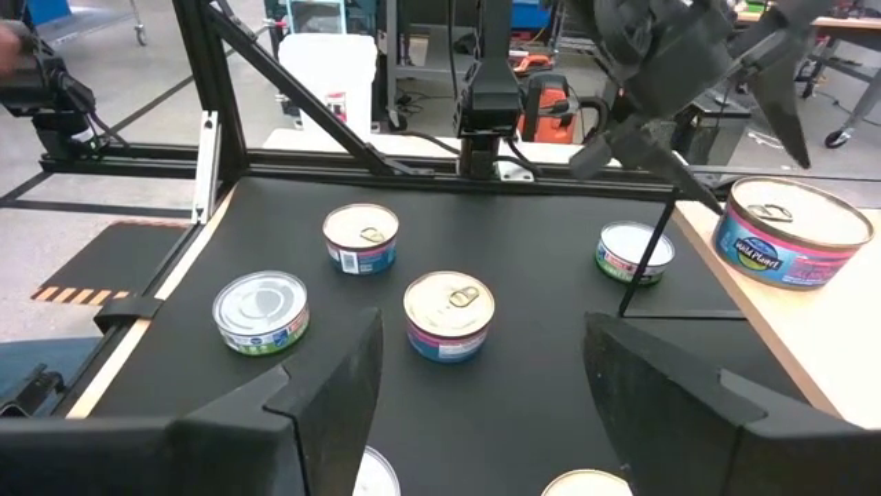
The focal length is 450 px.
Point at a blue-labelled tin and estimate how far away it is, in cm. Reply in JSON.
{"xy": [362, 222], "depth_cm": 51.6}
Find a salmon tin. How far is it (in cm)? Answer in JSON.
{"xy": [790, 233], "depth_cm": 28.9}
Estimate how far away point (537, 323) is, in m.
0.47
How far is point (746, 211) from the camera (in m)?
0.31
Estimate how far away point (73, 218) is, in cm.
197.7
